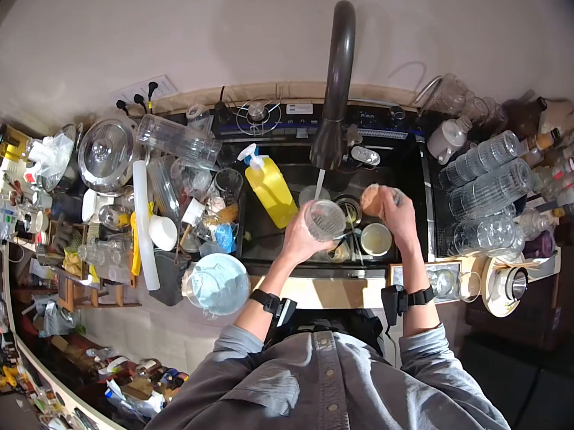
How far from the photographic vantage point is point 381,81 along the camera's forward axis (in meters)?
0.525

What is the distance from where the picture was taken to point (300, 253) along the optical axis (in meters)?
0.461

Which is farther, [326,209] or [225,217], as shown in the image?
[225,217]

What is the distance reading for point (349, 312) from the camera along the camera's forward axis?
501mm

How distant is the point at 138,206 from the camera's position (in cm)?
49.0

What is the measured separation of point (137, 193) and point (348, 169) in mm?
520

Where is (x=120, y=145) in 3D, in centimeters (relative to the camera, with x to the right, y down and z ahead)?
(-53.6, -22.4, 59.6)

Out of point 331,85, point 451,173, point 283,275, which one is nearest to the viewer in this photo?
point 331,85

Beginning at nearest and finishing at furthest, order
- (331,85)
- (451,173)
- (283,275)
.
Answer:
(331,85)
(283,275)
(451,173)

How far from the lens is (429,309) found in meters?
0.329

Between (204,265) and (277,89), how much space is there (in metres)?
0.460

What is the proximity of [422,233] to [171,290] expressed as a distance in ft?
2.150

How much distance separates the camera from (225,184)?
622 millimetres

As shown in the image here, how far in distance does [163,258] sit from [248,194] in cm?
38.4

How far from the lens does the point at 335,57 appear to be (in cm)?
20.5

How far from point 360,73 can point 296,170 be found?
0.452 m

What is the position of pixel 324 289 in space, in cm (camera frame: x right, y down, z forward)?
(8.6, 17.0, 51.7)

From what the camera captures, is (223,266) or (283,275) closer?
(283,275)

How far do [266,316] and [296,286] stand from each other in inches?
5.95

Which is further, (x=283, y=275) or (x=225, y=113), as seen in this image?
(x=225, y=113)

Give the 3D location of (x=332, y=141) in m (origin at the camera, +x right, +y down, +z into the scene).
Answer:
(0.061, -0.099, 0.305)

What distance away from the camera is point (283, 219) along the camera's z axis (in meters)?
0.667

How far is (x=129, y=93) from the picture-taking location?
51.4 cm
